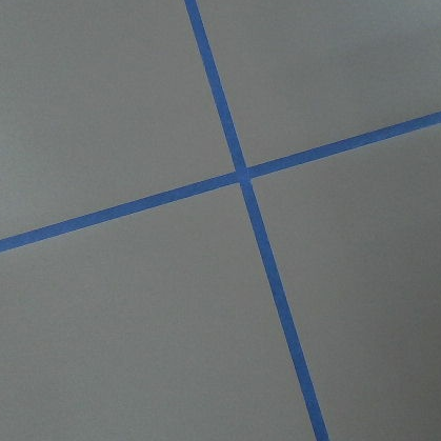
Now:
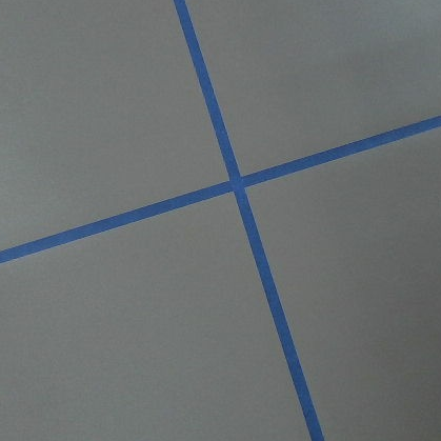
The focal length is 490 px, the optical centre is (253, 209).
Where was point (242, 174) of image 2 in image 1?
[248, 165]
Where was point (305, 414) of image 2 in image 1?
[308, 407]
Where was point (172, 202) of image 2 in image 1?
[176, 192]
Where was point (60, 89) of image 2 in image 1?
[64, 76]
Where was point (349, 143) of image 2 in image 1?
[357, 135]
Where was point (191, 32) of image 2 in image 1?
[197, 20]
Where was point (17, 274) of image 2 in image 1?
[19, 262]
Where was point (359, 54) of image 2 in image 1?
[368, 45]
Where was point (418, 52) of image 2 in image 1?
[428, 44]
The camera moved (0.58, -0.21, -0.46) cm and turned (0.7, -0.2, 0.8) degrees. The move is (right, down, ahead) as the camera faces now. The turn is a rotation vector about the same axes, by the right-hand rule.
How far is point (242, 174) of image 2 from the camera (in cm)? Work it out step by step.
Match in image 1: (248, 165)
Lens distortion: small
Corrected for the turn = (248, 165) rotated by (-0.7, 0.2, -0.8) degrees = (249, 171)
Disparity in x = 249 − 242 = 7 px, too small to triangulate
Estimated depth ≈ 42.3 cm
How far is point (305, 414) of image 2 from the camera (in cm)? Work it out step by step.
Match in image 1: (308, 407)
Lens distortion: small
Corrected for the turn = (308, 407) rotated by (-0.7, 0.2, -0.8) degrees = (313, 413)
Disparity in x = 313 − 305 = 8 px, too small to triangulate
Estimated depth ≈ 39.6 cm
